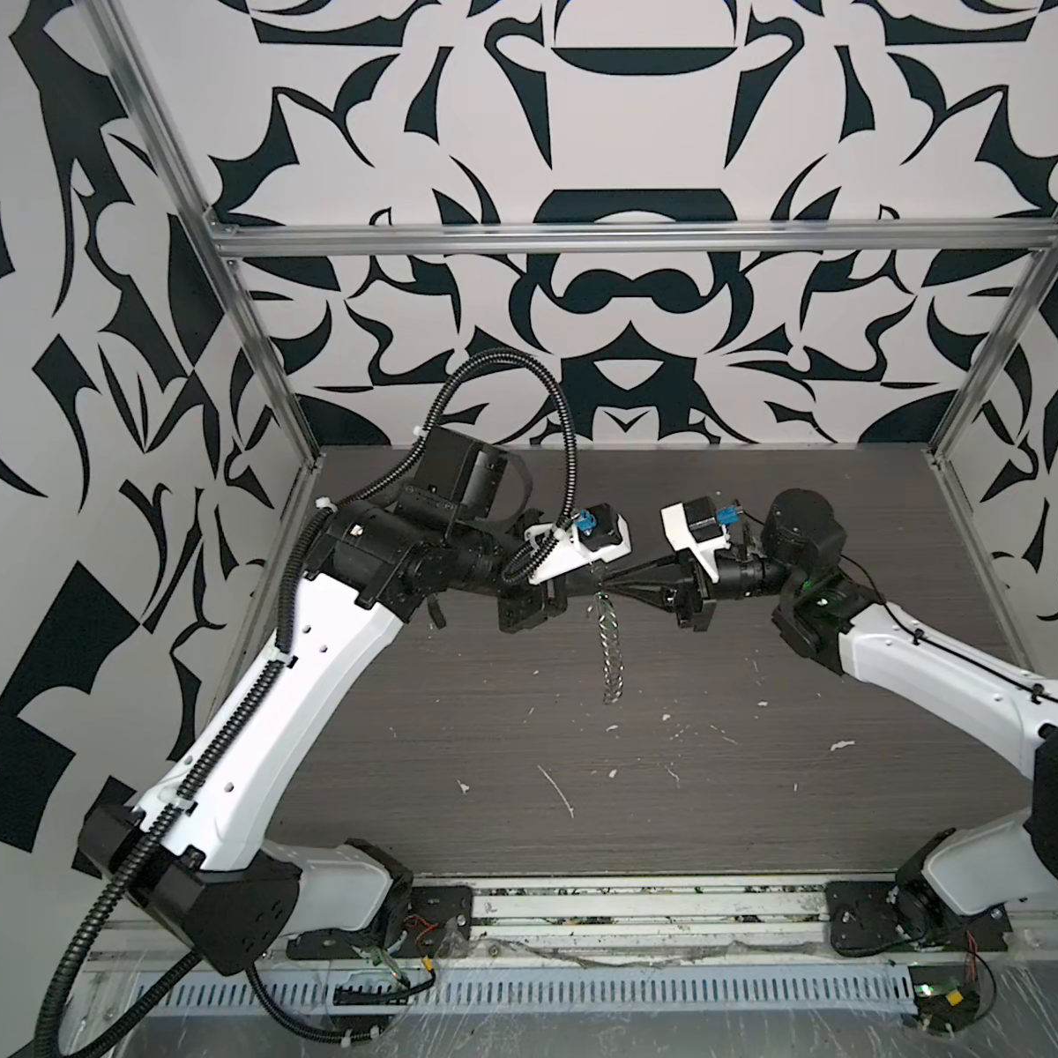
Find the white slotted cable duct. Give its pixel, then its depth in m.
(512, 991), 0.715 m
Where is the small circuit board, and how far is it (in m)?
(944, 998), 0.716 m
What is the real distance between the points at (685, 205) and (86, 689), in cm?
95.4
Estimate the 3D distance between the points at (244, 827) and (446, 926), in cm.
43.2
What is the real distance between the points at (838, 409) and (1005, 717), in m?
0.819
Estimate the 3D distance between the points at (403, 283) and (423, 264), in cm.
4.9
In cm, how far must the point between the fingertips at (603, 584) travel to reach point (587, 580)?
3.3
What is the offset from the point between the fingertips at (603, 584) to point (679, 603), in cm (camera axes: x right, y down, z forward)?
7.5, 1.9, -0.5
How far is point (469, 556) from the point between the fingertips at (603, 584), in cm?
16.8
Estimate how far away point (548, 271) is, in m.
1.007
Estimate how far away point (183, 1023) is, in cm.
69.7
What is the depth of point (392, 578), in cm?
44.9
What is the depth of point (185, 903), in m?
0.367
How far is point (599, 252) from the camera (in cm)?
98.1
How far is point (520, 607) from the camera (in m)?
0.588
